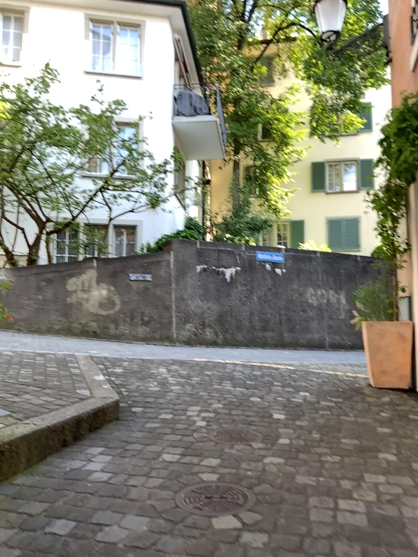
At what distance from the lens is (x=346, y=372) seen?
488 centimetres

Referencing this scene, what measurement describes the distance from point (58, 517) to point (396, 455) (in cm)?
157

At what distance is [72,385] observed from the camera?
3.09m

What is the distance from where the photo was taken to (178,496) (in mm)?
1760

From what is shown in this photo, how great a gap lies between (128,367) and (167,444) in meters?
2.18

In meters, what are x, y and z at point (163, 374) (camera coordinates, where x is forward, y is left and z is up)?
(4.28, 0.43, -0.90)

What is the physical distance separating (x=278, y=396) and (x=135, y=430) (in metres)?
1.33

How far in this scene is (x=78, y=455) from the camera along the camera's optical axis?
2.22 metres

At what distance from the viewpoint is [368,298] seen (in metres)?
4.65

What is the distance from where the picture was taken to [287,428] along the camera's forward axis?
8.77 ft

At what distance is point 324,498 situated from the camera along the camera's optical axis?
1737mm

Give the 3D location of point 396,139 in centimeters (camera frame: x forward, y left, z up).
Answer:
(384, -154, 114)

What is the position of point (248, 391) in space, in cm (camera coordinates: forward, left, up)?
(365, -30, -91)

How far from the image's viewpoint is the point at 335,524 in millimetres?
1533

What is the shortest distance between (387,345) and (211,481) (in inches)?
116

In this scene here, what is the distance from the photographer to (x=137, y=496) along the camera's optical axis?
1.76m

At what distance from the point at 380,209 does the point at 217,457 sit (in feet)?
10.8
